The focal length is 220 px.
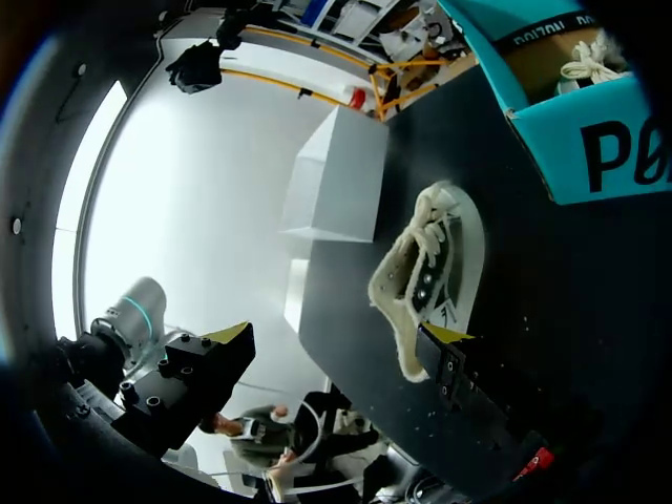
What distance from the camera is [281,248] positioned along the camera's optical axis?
1622mm

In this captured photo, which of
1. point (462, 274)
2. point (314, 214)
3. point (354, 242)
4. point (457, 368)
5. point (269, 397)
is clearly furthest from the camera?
point (269, 397)

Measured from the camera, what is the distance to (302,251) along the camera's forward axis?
167.8cm

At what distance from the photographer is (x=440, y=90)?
1.063ft

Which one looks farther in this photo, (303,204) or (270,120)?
(270,120)

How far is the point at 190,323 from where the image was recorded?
133.7 cm

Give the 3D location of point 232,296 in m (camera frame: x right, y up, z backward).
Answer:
(-0.761, -0.347, -1.475)

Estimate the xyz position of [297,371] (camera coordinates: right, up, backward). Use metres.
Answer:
(-0.326, -1.024, -1.645)

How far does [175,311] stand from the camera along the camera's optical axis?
1296 millimetres

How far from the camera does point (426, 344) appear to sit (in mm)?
93

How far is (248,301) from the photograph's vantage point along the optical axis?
152.1 centimetres

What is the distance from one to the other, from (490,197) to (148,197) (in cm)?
191.0

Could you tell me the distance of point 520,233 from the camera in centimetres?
18.8

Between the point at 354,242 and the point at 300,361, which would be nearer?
the point at 354,242

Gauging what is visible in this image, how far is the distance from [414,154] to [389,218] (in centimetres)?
14.0

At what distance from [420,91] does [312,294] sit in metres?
1.700

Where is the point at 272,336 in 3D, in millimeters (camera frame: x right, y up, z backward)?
(-497, -677, -1580)

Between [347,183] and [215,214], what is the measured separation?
134.4 centimetres

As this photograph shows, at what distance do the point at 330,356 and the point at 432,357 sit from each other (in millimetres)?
526

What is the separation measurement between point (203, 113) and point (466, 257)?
2.020 meters

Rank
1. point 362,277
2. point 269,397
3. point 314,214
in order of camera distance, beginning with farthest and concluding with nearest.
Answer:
point 269,397 > point 362,277 > point 314,214

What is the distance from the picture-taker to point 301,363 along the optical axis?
166.3 centimetres

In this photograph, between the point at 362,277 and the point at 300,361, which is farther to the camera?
the point at 300,361
